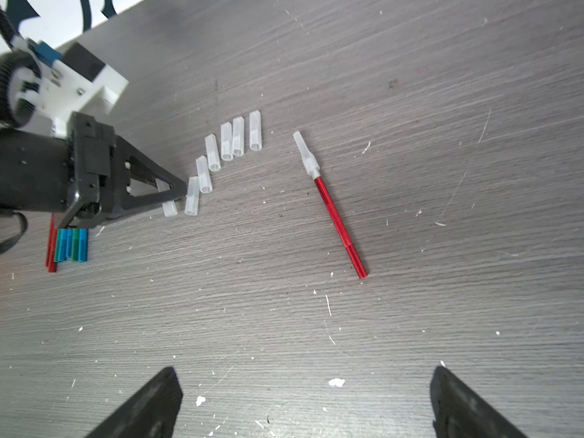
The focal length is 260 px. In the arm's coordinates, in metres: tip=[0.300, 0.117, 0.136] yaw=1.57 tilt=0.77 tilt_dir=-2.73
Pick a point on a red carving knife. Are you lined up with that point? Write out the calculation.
Red carving knife: pixel (338, 222)
Going straight down, the gripper lands at: (366, 333)
Offset right in the image ≈ -0.020 m
Offset up in the image ≈ 0.087 m
Image right, in the arm's axes = (cos(yaw), sin(yaw)) = (cos(1.57), sin(1.57)) = (0.001, 1.000)
Image up, in the arm's axes = (-sin(yaw), cos(yaw)) = (-1.000, 0.001)
Move = offset right × image right + offset up × image up = -0.020 × (0.001, 1.000) + 0.087 × (-1.000, 0.001) = (-0.087, -0.020) m
New position = tip + move = (0.300, 0.117) + (-0.087, -0.020) = (0.213, 0.097) m
Distance to move = √((-0.087)² + (-0.020)²) = 0.089 m
Lined up (within 0.02 m)? 0.089 ≥ 0.02, so no
